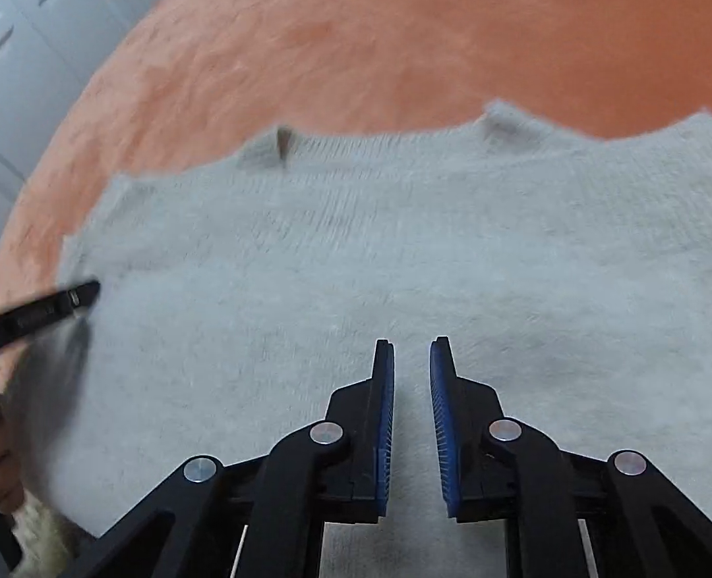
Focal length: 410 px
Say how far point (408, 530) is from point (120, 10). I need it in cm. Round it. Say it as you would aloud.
One hundred seventy-three centimetres.
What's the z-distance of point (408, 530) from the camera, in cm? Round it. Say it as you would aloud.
Thirteen centimetres.
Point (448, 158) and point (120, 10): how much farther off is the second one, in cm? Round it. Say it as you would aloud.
Eighty-seven centimetres.
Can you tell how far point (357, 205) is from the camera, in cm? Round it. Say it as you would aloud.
Twenty-one centimetres.
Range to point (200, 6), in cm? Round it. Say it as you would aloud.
Fifty-one centimetres.
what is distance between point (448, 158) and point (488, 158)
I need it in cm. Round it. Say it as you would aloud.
Two centimetres.
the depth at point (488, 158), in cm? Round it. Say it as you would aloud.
Nineteen centimetres.
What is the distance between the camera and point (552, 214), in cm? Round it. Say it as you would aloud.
Seventeen centimetres.
